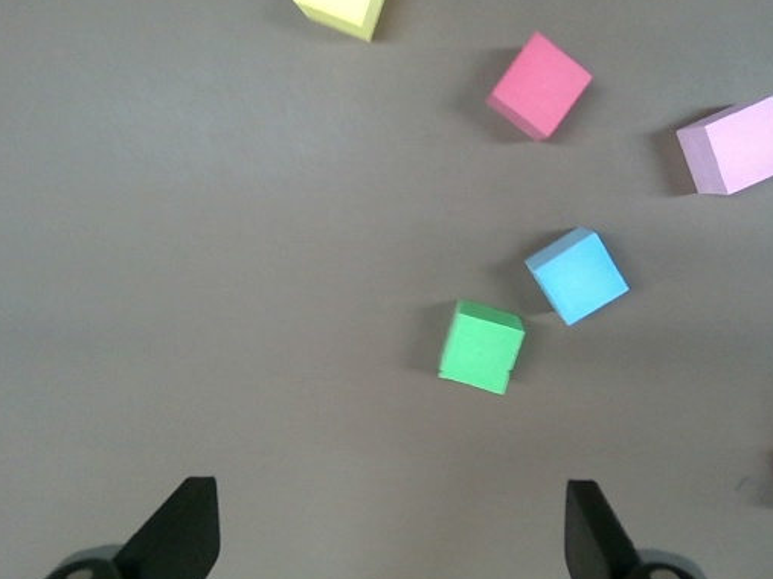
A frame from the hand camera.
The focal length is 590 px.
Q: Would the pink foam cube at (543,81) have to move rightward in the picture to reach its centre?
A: No.
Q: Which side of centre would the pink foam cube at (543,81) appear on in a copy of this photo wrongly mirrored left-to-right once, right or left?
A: Left.
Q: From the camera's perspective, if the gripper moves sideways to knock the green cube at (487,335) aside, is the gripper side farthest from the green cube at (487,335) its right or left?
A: Left.
